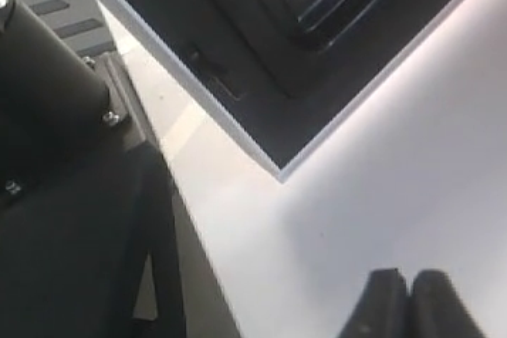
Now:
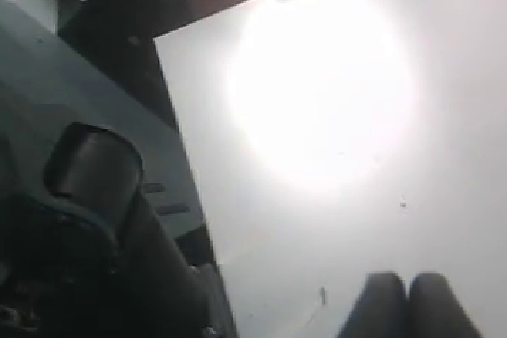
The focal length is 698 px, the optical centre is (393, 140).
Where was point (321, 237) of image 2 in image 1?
hidden
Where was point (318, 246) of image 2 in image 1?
hidden
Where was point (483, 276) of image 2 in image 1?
hidden
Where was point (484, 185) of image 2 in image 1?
out of view
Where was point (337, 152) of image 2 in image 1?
out of view
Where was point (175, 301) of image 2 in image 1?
[60, 87]
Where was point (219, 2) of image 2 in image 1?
out of view
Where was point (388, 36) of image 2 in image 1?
out of view
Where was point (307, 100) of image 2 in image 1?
out of view
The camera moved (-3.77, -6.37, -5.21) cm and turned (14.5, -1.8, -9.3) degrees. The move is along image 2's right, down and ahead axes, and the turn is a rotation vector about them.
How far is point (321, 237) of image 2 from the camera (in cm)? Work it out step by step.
Match in image 1: hidden, so can't triangulate
Estimated depth ≈ 56.8 cm
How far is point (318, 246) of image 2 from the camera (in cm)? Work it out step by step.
Match in image 1: hidden, so can't triangulate
Estimated depth ≈ 56.1 cm
